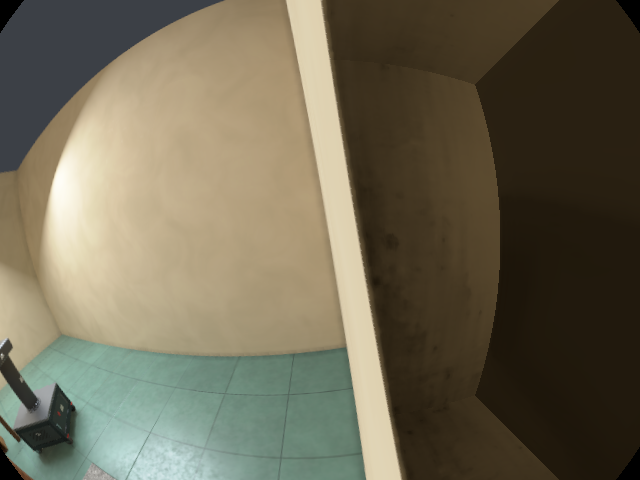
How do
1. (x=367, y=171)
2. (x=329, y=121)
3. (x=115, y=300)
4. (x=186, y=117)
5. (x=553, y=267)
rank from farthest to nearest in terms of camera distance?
(x=115, y=300) → (x=186, y=117) → (x=367, y=171) → (x=553, y=267) → (x=329, y=121)

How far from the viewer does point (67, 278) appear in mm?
1458

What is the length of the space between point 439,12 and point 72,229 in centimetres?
280.1

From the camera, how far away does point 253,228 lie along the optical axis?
4.362 ft

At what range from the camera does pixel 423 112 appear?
135mm

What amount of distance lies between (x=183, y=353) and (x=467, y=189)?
2.241 meters

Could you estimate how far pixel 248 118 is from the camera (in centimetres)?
115.8

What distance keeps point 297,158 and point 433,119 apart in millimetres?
1180

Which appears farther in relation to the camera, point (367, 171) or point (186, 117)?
point (186, 117)

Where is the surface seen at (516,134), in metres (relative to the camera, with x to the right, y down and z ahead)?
(0.079, -0.042, 0.061)

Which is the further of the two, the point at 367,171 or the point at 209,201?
the point at 209,201

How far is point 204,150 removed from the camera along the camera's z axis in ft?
3.938

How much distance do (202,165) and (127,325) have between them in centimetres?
175.8

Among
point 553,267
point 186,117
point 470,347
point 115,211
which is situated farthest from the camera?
point 115,211

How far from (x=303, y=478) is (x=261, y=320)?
3.485 ft

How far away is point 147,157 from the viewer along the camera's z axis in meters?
1.192

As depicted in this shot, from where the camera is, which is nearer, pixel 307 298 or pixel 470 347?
pixel 470 347

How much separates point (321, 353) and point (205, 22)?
2.552 meters

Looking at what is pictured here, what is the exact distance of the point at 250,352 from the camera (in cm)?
158.3

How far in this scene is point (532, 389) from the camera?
0.184ft

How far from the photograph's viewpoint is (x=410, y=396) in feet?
0.870

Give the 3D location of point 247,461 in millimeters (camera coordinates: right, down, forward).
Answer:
(-365, 1114, 729)

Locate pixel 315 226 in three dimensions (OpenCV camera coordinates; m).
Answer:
(-0.026, -0.078, 1.328)
